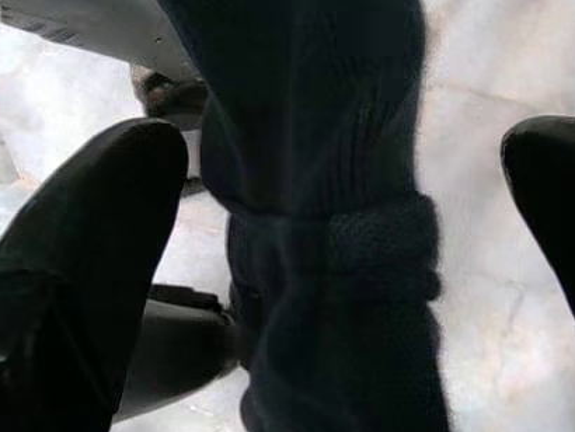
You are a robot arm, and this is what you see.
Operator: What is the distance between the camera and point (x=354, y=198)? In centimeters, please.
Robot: 7.7 centimeters or so.
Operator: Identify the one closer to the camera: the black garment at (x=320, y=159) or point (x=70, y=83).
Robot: The black garment at (x=320, y=159) is closest.
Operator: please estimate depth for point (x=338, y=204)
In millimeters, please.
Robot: 78 millimeters.
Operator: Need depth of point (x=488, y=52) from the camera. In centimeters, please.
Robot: Estimated at 84.5 centimeters.
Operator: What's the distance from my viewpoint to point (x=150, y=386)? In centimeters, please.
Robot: Maybe 32.5 centimeters.
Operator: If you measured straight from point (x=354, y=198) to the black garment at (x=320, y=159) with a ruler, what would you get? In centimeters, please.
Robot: They're about 0.7 centimeters apart.
